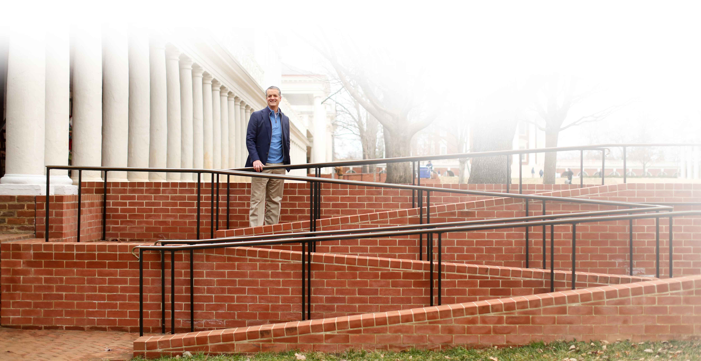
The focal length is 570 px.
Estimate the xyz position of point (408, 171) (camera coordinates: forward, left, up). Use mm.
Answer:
(19031, -1944, 292)

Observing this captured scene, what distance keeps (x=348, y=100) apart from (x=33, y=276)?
29.7m

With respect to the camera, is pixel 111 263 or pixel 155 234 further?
pixel 155 234

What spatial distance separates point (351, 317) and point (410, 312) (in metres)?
0.51

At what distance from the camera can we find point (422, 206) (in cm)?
756

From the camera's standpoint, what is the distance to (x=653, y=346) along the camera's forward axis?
4652 mm

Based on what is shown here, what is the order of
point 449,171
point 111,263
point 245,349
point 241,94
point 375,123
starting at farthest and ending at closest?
point 449,171 → point 375,123 → point 241,94 → point 111,263 → point 245,349

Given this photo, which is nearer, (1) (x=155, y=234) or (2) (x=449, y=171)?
(1) (x=155, y=234)

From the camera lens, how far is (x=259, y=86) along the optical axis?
23.7m

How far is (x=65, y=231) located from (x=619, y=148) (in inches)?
2678

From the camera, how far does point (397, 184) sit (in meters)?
6.34

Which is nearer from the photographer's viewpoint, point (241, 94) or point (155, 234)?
point (155, 234)

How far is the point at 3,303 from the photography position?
5812 mm

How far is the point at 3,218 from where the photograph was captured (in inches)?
277

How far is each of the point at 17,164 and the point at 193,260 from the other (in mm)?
3651

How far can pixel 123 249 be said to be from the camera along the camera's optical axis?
5785 millimetres

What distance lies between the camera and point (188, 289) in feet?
18.7

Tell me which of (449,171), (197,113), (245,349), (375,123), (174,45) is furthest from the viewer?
(449,171)

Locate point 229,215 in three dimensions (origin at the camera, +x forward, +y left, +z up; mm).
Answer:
(7867, 1667, -485)

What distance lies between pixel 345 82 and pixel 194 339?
12.6 meters

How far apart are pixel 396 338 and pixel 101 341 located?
2.78 m

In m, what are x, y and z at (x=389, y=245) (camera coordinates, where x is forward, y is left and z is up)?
(6.80, -0.46, -0.78)

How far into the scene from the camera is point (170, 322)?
19.0 feet
